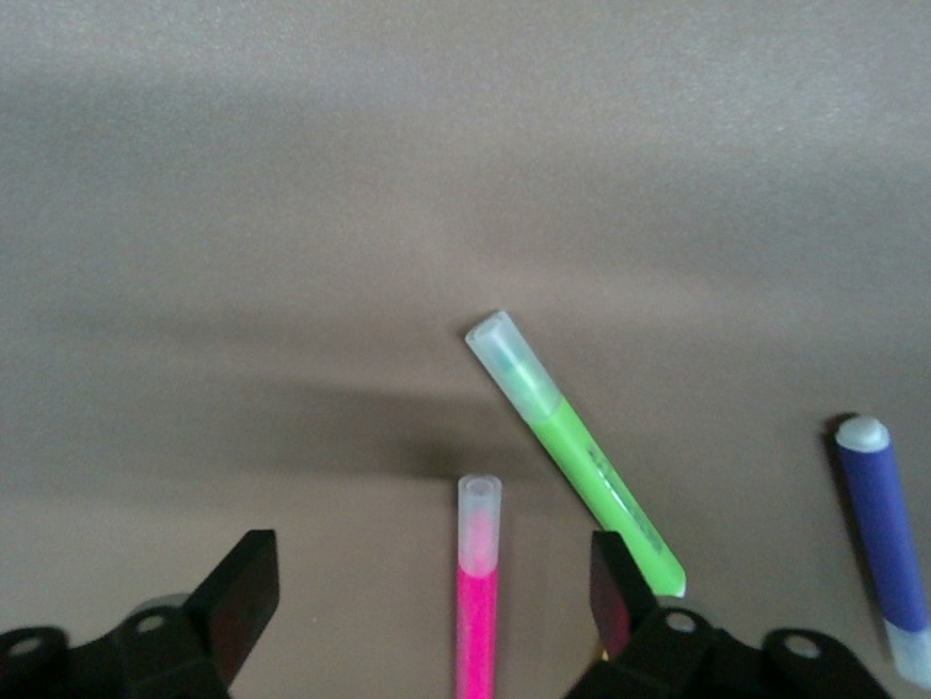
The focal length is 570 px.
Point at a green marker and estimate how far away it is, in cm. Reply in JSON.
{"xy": [575, 452], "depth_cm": 19.7}
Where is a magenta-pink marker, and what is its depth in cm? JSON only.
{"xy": [479, 600], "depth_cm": 22.3}
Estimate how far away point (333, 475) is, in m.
0.21
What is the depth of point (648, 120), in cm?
16.4
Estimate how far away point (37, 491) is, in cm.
21.5
